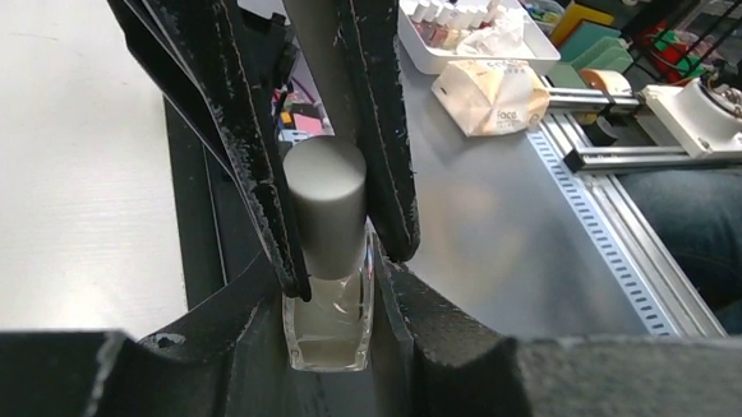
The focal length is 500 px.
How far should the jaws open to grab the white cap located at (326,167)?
1.3 cm.
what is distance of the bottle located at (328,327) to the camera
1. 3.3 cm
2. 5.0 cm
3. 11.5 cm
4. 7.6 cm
3.
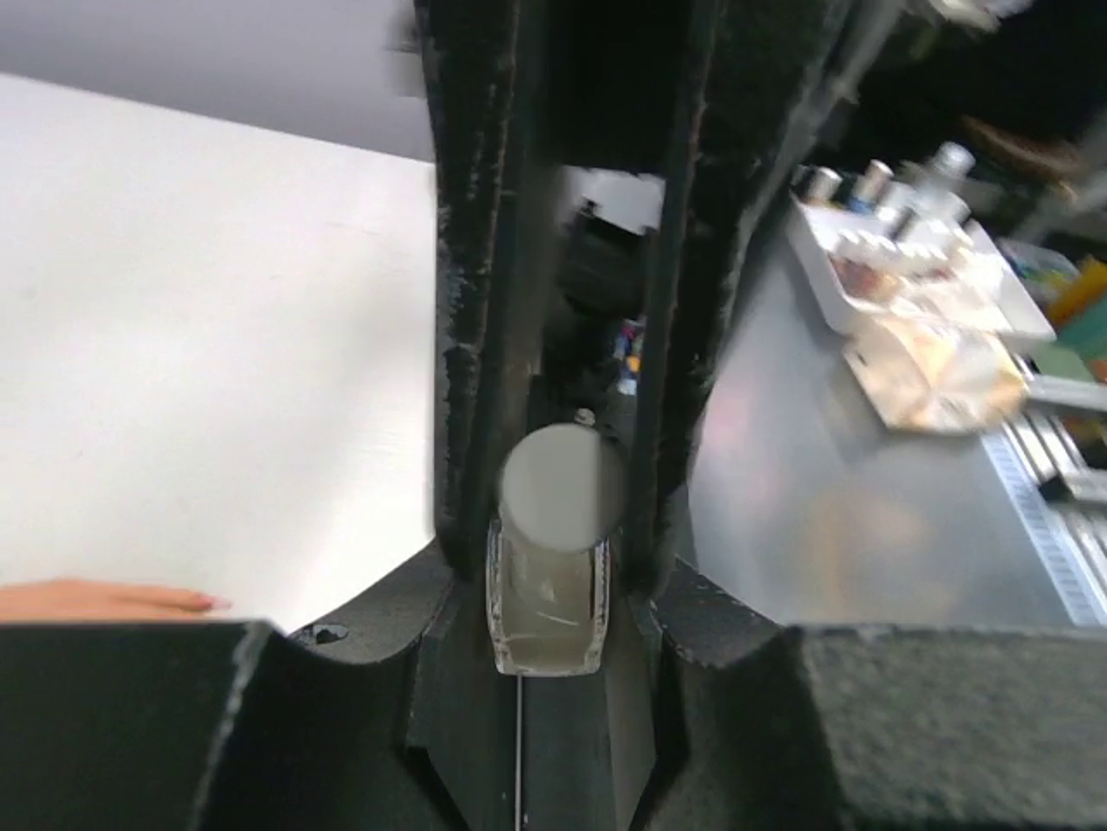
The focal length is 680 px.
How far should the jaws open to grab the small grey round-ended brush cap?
1.9 cm.
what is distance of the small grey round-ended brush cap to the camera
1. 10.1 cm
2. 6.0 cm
1.
